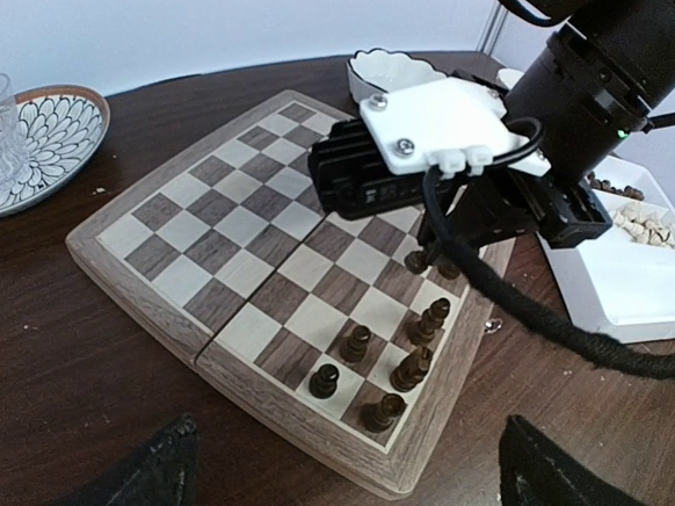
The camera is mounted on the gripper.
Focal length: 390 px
What lateral correction lines the TCP up with the white tray located at x=633, y=291?
(a) right: 31.1 centimetres
(b) left: 31.1 centimetres
(a) right: 31.1 centimetres
How far is the white tray located at x=633, y=291 in front of your fingers, counting only the direction they point?
(a) 23.3 centimetres
(b) 46.0 centimetres
(c) 11.8 centimetres
(d) 91.0 centimetres
(a) 23.3 centimetres
Please say distance from gripper finger tip until the dark pawn located at x=321, y=384.
(a) 17.8 centimetres
(b) 11.3 centimetres
(b) 11.3 centimetres
